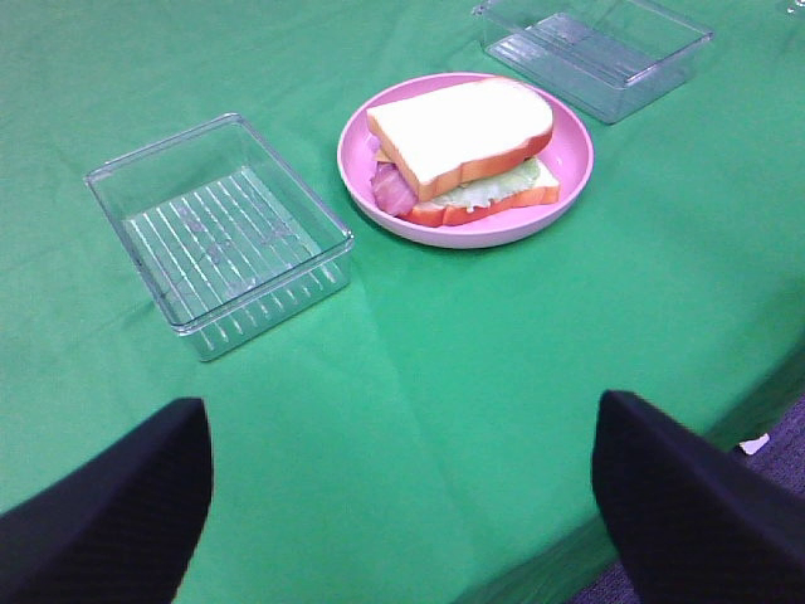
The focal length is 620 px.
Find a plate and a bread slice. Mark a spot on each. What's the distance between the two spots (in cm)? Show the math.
Plate: pixel (569, 151), depth ≈ 52.2 cm
Bread slice: pixel (448, 137), depth ≈ 48.1 cm
Gap across the image ≈ 10.4 cm
Depth gap = 52.2 - 48.1 = 4.1 cm
Distance = √(gap across the image² + depth gap²) = √(10.4² + 4.1²) = 11.2 cm
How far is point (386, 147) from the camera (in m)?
0.501
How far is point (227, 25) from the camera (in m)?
0.721
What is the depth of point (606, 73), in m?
0.551
